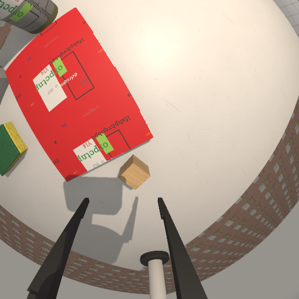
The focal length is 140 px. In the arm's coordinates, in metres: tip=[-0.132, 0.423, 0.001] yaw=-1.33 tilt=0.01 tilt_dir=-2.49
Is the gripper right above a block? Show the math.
Block: at (134, 172)
Where the gripper would land: (126, 159)
Offset right in the picture ≈ 0.012 m
Offset up in the picture ≈ -0.005 m
Picture right, in the arm's axes = (cos(yaw), sin(yaw)) = (cos(-1.33), sin(-1.33)) = (0.238, -0.971)
Picture up, in the arm's axes = (-sin(yaw), cos(yaw)) = (0.971, 0.238)
Move = offset right × picture right + offset up × picture up = 0.012 × (0.238, -0.971) + (-0.005) × (0.971, 0.238) = (-0.002, -0.013) m
Goal = tip + move = (-0.132, 0.423) + (-0.002, -0.013) = (-0.134, 0.410) m
Length of the move = √((-0.002)² + (-0.013)²) = 0.013 m
Lined up (within 0.02 m)? 0.013 < 0.02, so yes
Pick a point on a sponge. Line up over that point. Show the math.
Sponge: at (6, 147)
Where the gripper would land: (126, 159)
Offset right in the picture ≈ -0.226 m
Offset up in the picture ≈ 0.041 m
Picture right, in the arm's axes = (cos(yaw), sin(yaw)) = (cos(-1.33), sin(-1.33)) = (0.238, -0.971)
Picture up, in the arm's axes = (-sin(yaw), cos(yaw)) = (0.971, 0.238)
Move = offset right × picture right + offset up × picture up = -0.226 × (0.238, -0.971) + 0.041 × (0.971, 0.238) = (-0.014, 0.229) m
Goal = tip + move = (-0.132, 0.423) + (-0.014, 0.229) = (-0.146, 0.652) m
Length of the move = √((-0.014)² + 0.229²) = 0.229 m
Lined up to begin with (within 0.02 m)? 0.229 ≥ 0.02, so no
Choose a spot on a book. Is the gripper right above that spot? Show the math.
Book: at (75, 97)
Where the gripper would land: (126, 159)
Offset right in the picture ≈ -0.064 m
Offset up in the picture ≈ 0.102 m
Picture right, in the arm's axes = (cos(yaw), sin(yaw)) = (cos(-1.33), sin(-1.33)) = (0.238, -0.971)
Picture up, in the arm's axes = (-sin(yaw), cos(yaw)) = (0.971, 0.238)
Move = offset right × picture right + offset up × picture up = -0.064 × (0.238, -0.971) + 0.102 × (0.971, 0.238) = (0.084, 0.086) m
Goal = tip + move = (-0.132, 0.423) + (0.084, 0.086) = (-0.048, 0.509) m
Length of the move = √(0.084² + 0.086²) = 0.120 m
Lined up (within 0.02 m)? 0.120 ≥ 0.02, so no
